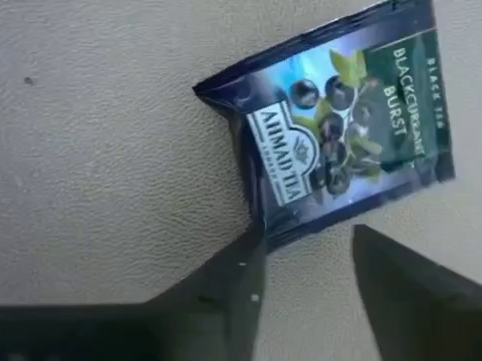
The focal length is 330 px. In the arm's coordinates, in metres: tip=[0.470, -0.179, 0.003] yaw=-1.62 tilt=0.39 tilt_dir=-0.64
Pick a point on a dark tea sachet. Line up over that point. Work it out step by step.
Dark tea sachet: pixel (330, 101)
Going straight down, the gripper lands at: (306, 233)
Offset right in the picture ≈ -0.001 m
Offset up in the picture ≈ 0.041 m
Picture right, in the arm's axes = (cos(yaw), sin(yaw)) = (cos(-1.62), sin(-1.62)) = (-0.049, -0.999)
Picture up, in the arm's axes = (-sin(yaw), cos(yaw)) = (0.999, -0.049)
Move = offset right × picture right + offset up × picture up = -0.001 × (-0.049, -0.999) + 0.041 × (0.999, -0.049) = (0.041, -0.001) m
New position = tip + move = (0.470, -0.179) + (0.041, -0.001) = (0.511, -0.180) m
Distance to move = √(0.041² + (-0.001)²) = 0.041 m
Lined up before the move (within 0.02 m)? 0.041 ≥ 0.02, so no
